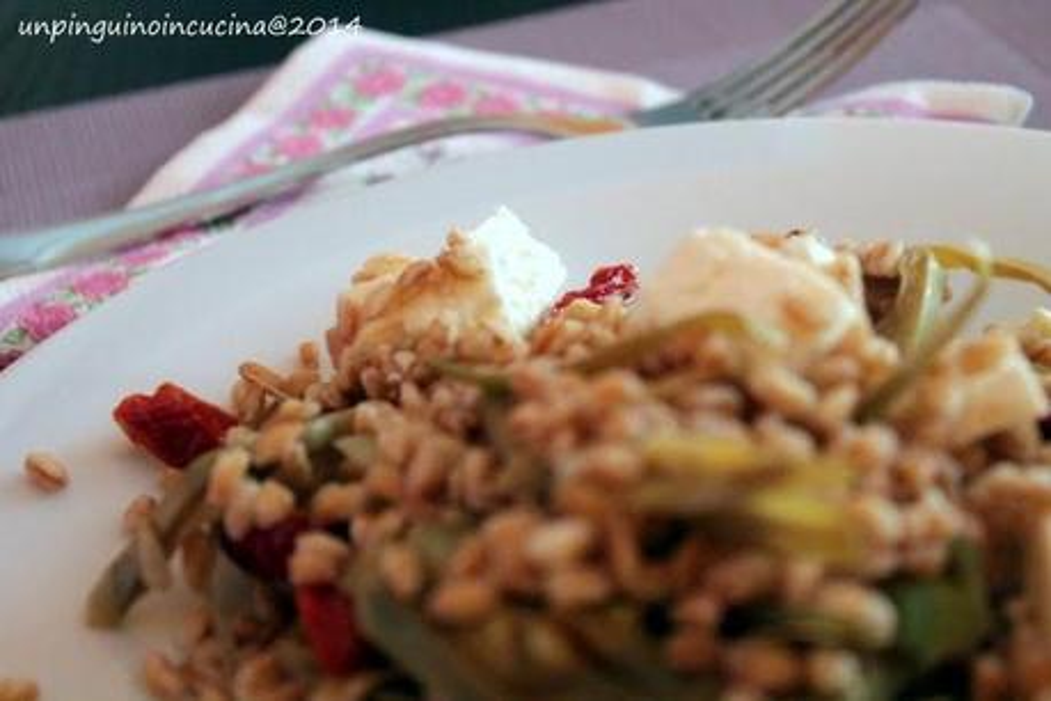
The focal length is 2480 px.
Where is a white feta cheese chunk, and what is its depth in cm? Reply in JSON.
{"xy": [749, 292], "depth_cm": 25.8}
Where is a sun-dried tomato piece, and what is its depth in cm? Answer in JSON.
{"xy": [172, 424], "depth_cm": 30.3}
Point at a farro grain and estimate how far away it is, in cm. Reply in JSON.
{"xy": [859, 610], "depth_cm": 23.2}
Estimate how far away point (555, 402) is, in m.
0.245
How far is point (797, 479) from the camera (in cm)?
23.3
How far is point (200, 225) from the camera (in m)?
0.398
